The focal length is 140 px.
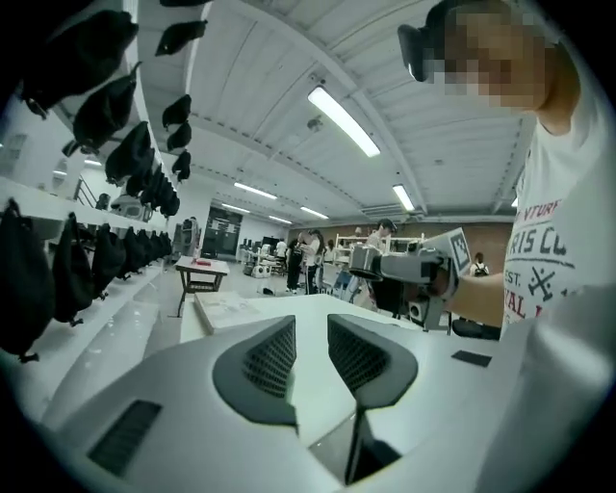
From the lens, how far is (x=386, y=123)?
138.2cm

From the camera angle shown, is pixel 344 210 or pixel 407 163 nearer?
pixel 407 163

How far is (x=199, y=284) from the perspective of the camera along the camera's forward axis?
1.738 m

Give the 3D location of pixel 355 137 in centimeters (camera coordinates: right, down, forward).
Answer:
(57.4, -134.1, 150.7)

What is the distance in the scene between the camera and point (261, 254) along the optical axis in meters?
4.622

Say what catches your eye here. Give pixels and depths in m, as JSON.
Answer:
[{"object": "lid", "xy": [366, 260], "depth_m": 0.164}]

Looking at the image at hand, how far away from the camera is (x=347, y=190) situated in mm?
3729

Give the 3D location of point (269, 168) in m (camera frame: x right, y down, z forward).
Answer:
(-0.959, -1.849, 3.158)

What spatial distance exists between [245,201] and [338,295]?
457.0 cm

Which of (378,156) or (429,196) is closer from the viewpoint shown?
(378,156)

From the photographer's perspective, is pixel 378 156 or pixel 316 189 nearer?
pixel 378 156

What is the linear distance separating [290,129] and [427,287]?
8.701 ft

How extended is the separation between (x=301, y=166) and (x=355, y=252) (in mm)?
3264

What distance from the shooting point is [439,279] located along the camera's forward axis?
16.2 centimetres

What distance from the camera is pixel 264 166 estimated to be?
308.5cm

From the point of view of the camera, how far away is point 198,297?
421 mm

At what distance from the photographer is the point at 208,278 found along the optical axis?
2608 millimetres

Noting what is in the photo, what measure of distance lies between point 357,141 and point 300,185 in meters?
2.455
